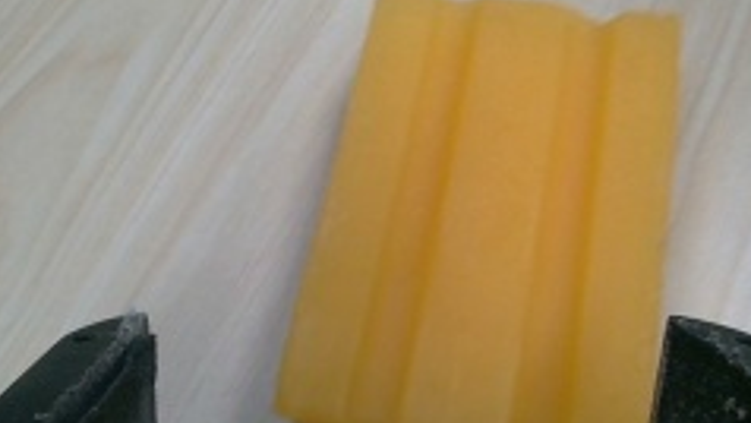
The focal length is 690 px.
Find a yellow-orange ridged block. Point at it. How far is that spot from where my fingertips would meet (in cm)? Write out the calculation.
Where the fingertips would meet: at (402, 358), depth ~ 11.4 cm
Yellow-orange ridged block: at (471, 351), depth ~ 13.2 cm
Ahead = object depth - fingertip depth = 13.2 - 11.4 = 1.8 cm
Right of the fingertips ~ 1.5 cm
Down from the fingertips ~ 0.0 cm
Straight-line distance = sqrt(ahead**2 + right**2 + down**2) = sqrt(1.8**2 + 1.5**2 + 0.0**2) = 2.3 cm
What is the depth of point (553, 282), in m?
0.136
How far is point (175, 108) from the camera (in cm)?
19.6
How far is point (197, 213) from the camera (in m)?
0.184
